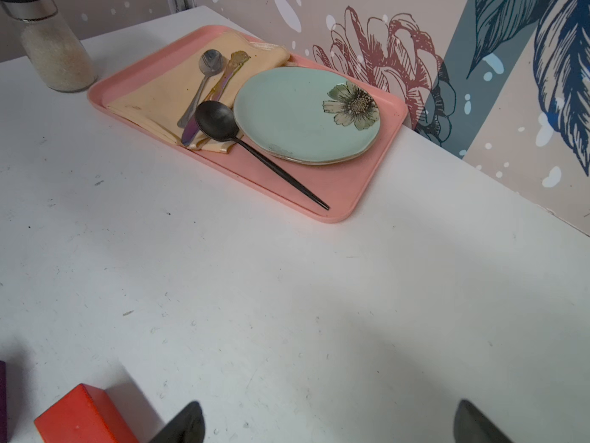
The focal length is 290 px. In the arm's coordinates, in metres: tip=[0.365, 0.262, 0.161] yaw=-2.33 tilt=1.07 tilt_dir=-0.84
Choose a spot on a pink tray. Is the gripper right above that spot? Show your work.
Pink tray: pixel (339, 216)
Where the gripper would land: (303, 442)
Error right in the image ≈ 0.029 m
Error up in the image ≈ 0.201 m
Image right, in the arm's axes = (cos(yaw), sin(yaw)) = (cos(-2.33), sin(-2.33)) = (-0.688, -0.725)
Image up, in the arm's axes = (-sin(yaw), cos(yaw)) = (0.725, -0.688)
Move = error right × image right + error up × image up = 0.029 × (-0.688, -0.725) + 0.201 × (0.725, -0.688) = (0.126, -0.159) m
Goal = tip + move = (0.365, 0.262) + (0.126, -0.159) = (0.491, 0.103) m
Distance to move = √(0.126² + (-0.159)²) = 0.203 m
Lined up (within 0.02 m)? 0.203 ≥ 0.02, so no
